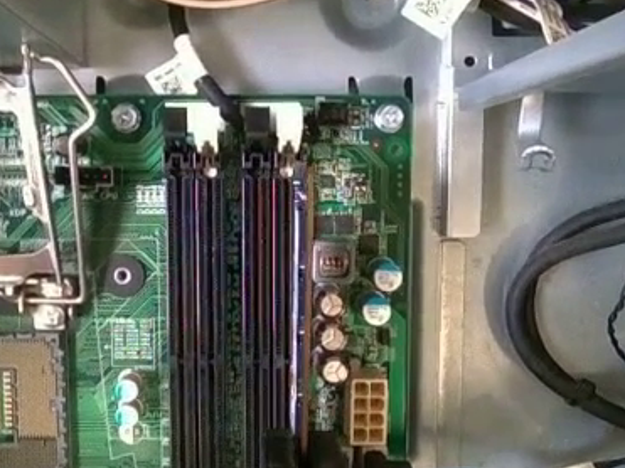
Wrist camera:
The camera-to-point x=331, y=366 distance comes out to 17.7 centimetres.
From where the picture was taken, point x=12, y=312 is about 17.8 centimetres away.
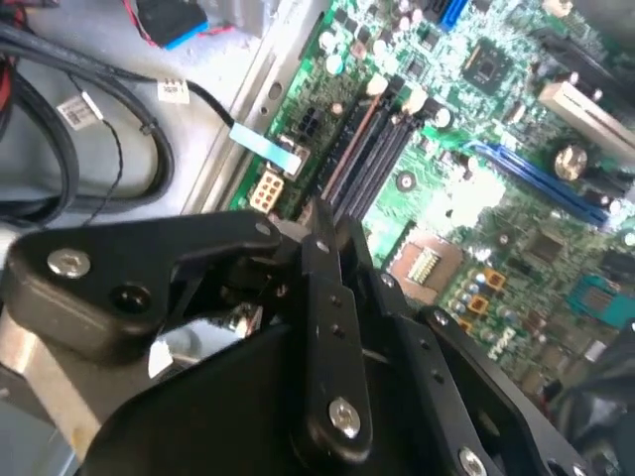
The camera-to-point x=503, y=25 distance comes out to 20.0 centimetres.
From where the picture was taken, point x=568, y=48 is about 19.9 centimetres away.
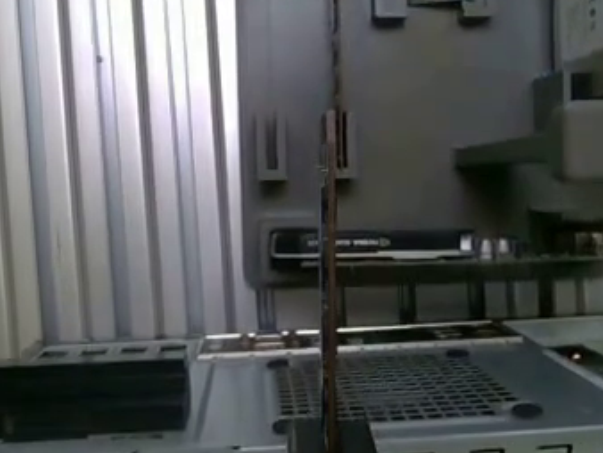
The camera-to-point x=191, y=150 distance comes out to 38.3 centimetres.
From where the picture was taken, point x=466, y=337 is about 35.3 centimetres away.
